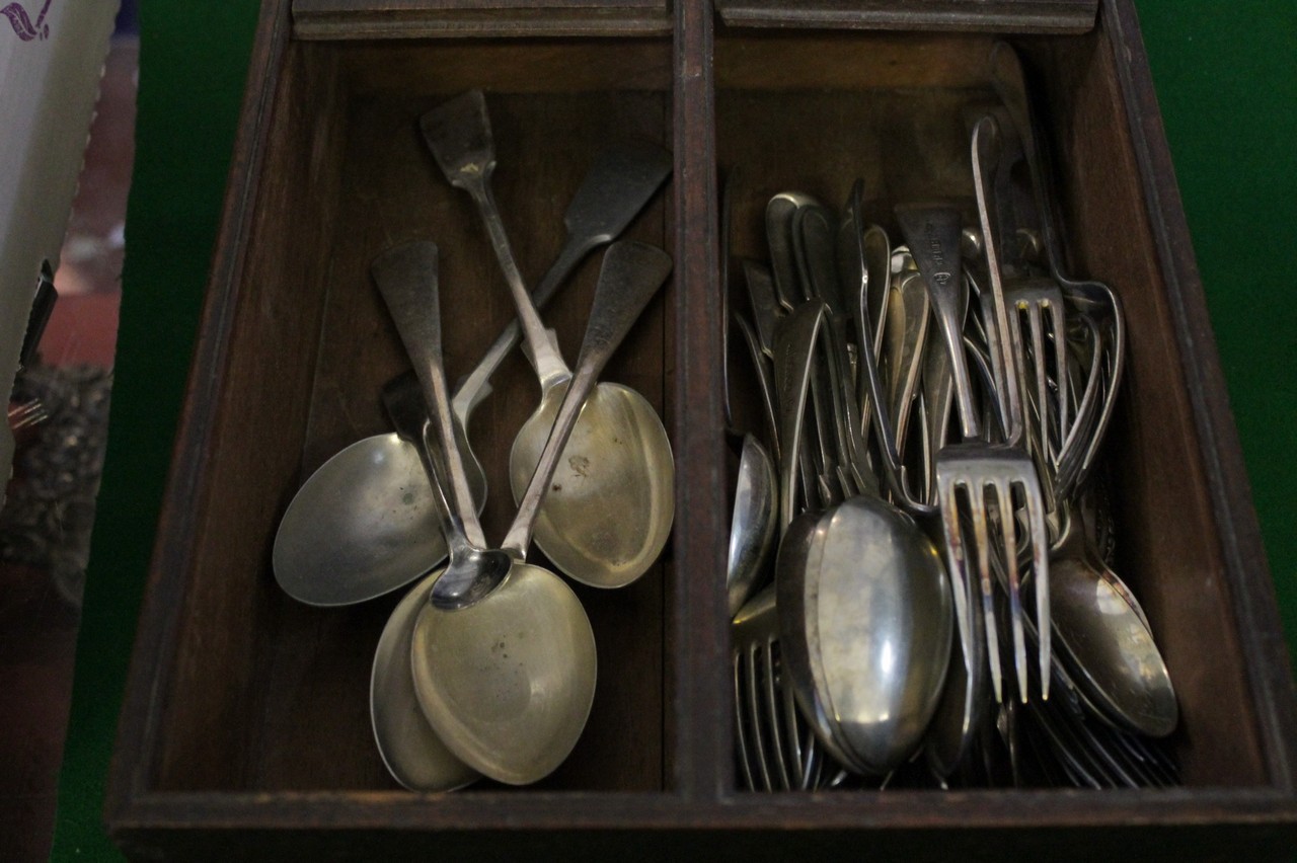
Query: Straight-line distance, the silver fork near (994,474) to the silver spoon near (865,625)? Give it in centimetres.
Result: 6.8 centimeters
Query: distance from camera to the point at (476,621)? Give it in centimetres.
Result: 63.7 centimeters
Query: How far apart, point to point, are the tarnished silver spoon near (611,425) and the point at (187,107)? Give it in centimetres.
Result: 29.9 centimeters
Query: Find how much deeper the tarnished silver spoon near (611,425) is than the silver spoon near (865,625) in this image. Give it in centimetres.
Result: 9.3 centimeters
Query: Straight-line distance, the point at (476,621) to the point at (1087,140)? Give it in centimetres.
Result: 29.8 centimeters
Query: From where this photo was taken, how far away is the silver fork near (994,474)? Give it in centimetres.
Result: 61.7 centimeters
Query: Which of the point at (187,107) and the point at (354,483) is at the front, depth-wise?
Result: the point at (354,483)
